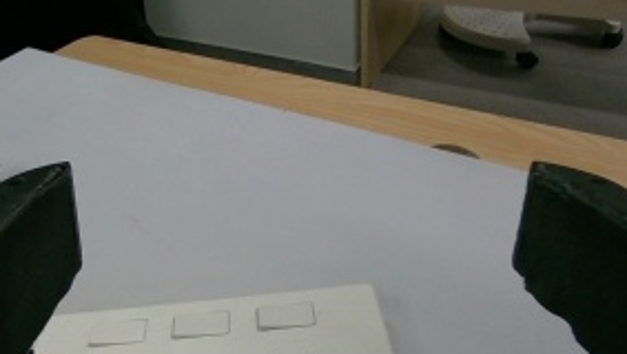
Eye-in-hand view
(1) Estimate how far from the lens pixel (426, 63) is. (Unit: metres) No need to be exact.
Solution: ~1.8m
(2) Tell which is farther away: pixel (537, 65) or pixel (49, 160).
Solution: Pixel (537, 65)
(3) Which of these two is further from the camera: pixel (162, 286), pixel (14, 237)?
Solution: Pixel (162, 286)
